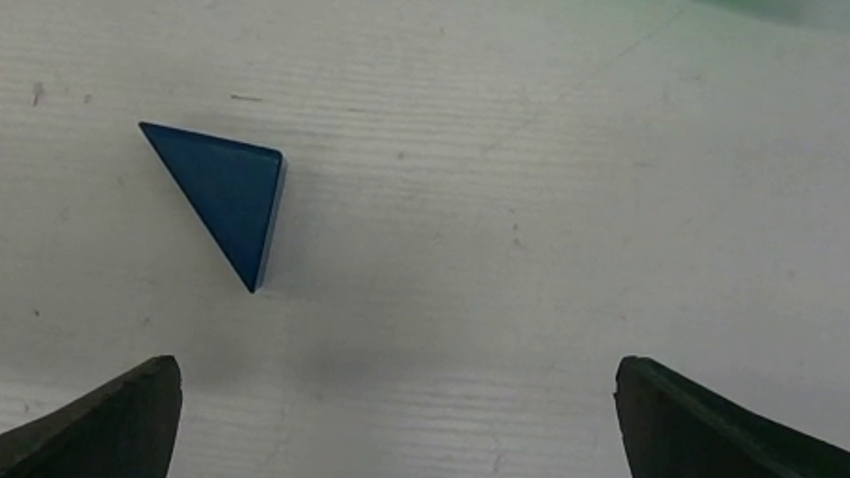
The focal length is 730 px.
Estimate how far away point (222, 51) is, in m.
0.224
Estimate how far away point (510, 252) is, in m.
0.236
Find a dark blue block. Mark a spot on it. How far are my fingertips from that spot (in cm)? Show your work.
Where the fingertips would meet: at (404, 358), depth: about 14.9 cm
Dark blue block: at (229, 179), depth: about 19.8 cm
Forward = object depth - fingertip depth = 19.8 - 14.9 = 4.9 cm
Right of the fingertips: about -4.8 cm
Down from the fingertips: about -4.2 cm
Straight-line distance = sqrt(forward^2 + right^2 + down^2) = sqrt(4.9^2 + (-4.8)^2 + (-4.2)^2) = 8.0 cm
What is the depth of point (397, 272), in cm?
23.3
